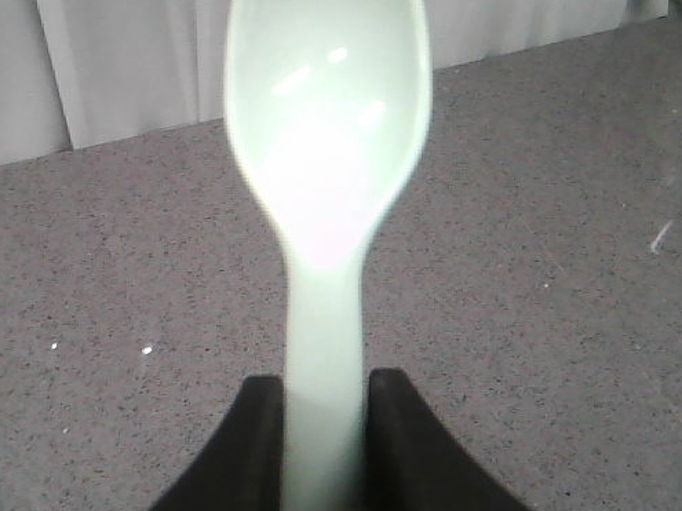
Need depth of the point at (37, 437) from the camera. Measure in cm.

approx. 49.6 cm

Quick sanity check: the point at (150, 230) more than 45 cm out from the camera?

yes

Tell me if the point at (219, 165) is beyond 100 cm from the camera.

no

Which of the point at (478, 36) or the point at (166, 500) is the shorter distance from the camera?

the point at (166, 500)

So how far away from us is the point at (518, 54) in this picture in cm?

approx. 84.7 cm

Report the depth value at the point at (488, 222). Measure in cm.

approx. 66.7 cm

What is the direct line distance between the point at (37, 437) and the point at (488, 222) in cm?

approx. 43.6 cm

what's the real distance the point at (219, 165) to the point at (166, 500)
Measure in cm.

approx. 62.9 cm

